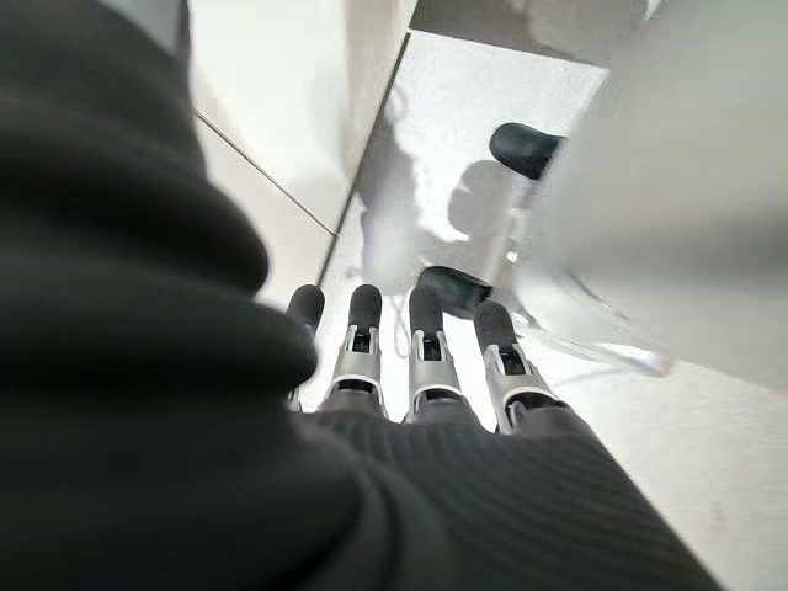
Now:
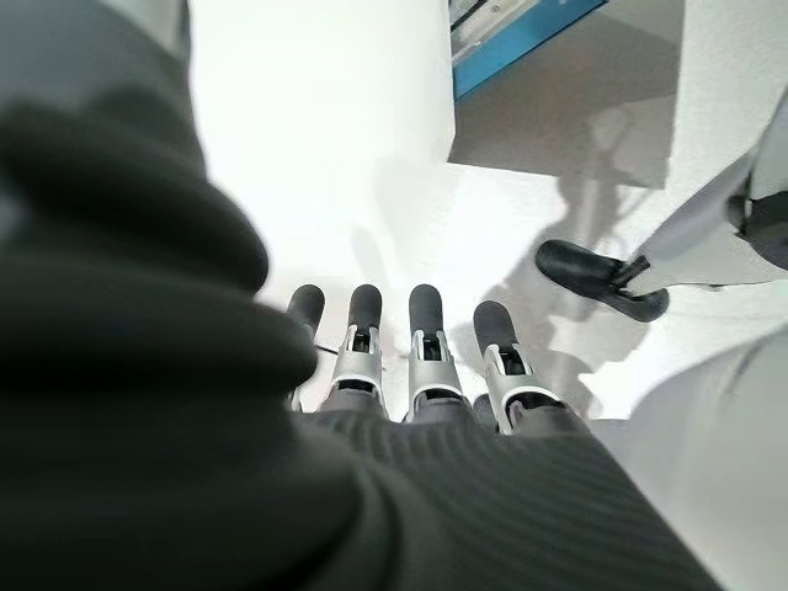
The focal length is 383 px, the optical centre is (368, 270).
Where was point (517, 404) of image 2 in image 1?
on the gripper
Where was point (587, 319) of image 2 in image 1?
[532, 197]
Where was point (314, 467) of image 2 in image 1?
on the gripper
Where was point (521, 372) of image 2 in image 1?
on the gripper
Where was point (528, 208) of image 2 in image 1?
[493, 85]
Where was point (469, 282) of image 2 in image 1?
[426, 160]
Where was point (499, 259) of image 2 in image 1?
[457, 137]
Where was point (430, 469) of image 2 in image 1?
on the gripper
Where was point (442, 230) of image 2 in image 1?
[404, 105]
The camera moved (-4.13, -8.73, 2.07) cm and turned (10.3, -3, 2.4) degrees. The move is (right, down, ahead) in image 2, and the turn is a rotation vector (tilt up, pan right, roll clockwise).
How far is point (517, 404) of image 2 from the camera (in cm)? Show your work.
In image 1: it moves with the camera, so can't triangulate
Estimated depth ≈ 9.0 cm
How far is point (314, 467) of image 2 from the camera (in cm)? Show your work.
In image 1: it moves with the camera, so can't triangulate
Estimated depth ≈ 5.6 cm
